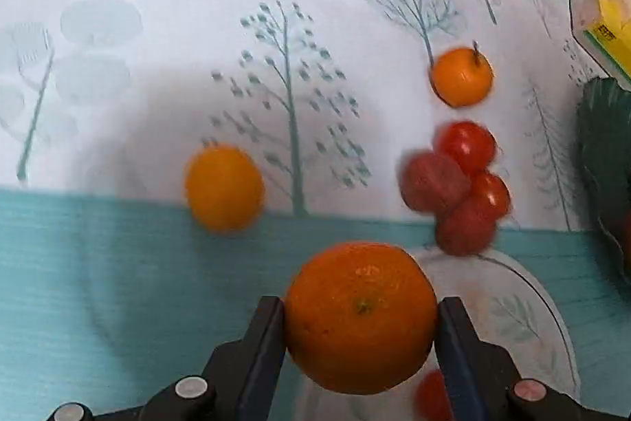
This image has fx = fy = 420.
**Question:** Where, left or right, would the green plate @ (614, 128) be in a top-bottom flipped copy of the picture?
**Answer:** Right.

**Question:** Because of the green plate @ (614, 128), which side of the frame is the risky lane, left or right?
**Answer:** Right.

